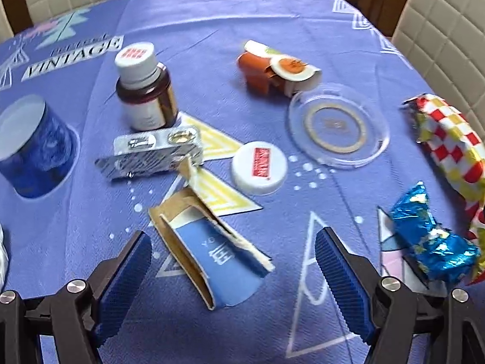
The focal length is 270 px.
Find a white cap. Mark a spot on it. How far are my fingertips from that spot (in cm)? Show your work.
Where the fingertips would meet: pixel (233, 231), depth ≈ 13.1 cm
White cap: pixel (258, 164), depth ≈ 18.6 cm
Ahead = object depth - fingertip depth = 18.6 - 13.1 = 5.5 cm
Right of the fingertips ≈ 1.8 cm
Down from the fingertips ≈ -3.4 cm
Straight-line distance = sqrt(ahead^2 + right^2 + down^2) = sqrt(5.5^2 + 1.8^2 + (-3.4)^2) = 6.7 cm
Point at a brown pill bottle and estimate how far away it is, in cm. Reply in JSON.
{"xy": [143, 84], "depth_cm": 17.8}
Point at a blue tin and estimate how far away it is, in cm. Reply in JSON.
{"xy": [31, 146], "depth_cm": 15.5}
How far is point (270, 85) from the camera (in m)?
0.247
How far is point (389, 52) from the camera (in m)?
0.297
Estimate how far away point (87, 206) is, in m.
0.180
